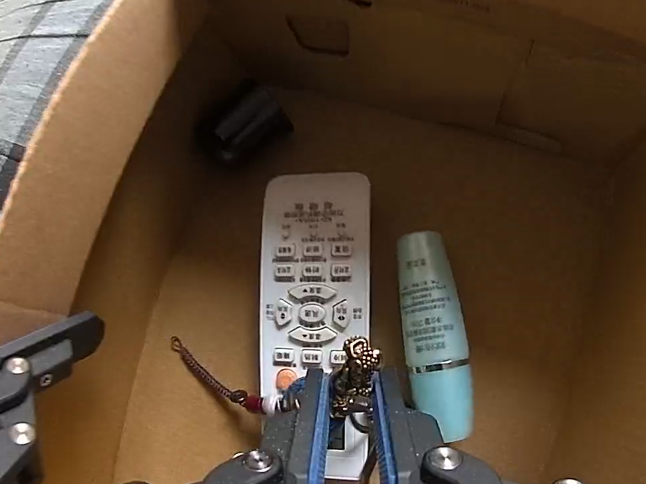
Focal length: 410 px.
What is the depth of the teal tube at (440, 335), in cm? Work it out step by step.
True size: about 2.5 cm
Endpoints: (403, 340), (465, 333)
Size in pixels = sqrt((465 - 403)^2 + (340 - 333)^2) = 62 px
Depth = focal length * true size / size in pixels = 410 * 2.5 / 62 = 16.5 cm
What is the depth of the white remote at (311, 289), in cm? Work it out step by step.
True size: about 4.5 cm
Endpoints: (261, 289), (369, 290)
Size in pixels = sqrt((369 - 261)^2 + (290 - 289)^2) = 108 px
Depth = focal length * true size / size in pixels = 410 * 4.5 / 108 = 17.1 cm
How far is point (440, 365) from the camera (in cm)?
15.4
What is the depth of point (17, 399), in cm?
8.6
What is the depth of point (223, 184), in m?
0.201
